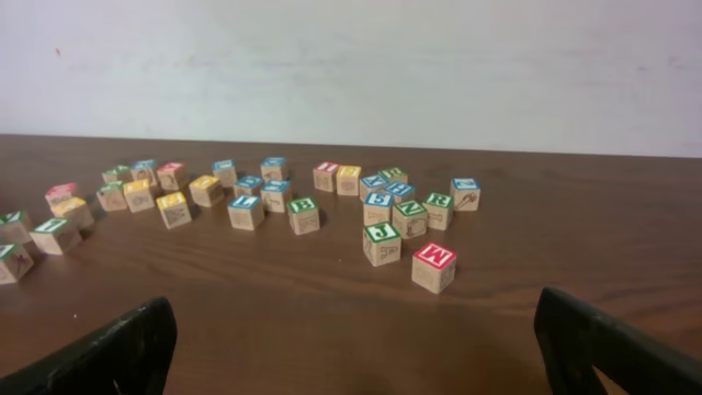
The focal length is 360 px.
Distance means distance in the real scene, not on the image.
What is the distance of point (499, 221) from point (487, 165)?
151 mm

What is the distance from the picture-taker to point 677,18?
1.501 ft

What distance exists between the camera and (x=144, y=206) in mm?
474

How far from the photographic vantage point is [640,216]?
412mm

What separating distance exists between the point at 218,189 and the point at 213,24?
0.290m

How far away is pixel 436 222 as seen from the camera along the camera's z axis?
0.405 m

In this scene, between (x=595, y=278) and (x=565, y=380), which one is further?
(x=595, y=278)

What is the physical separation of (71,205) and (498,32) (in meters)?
0.610

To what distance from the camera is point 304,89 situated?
601 mm

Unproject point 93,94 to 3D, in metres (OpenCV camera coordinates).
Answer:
(-0.498, -0.198, 0.692)

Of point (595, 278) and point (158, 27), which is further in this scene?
point (158, 27)

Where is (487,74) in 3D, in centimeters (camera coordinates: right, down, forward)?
(21.1, -18.3, 53.3)

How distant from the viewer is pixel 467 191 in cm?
42.7

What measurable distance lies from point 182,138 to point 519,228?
61.9 cm

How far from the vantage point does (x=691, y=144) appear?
525mm

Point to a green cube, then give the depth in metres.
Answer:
(381, 241), 0.346 metres

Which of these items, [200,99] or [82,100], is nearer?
[200,99]

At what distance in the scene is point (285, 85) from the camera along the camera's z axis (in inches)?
23.81
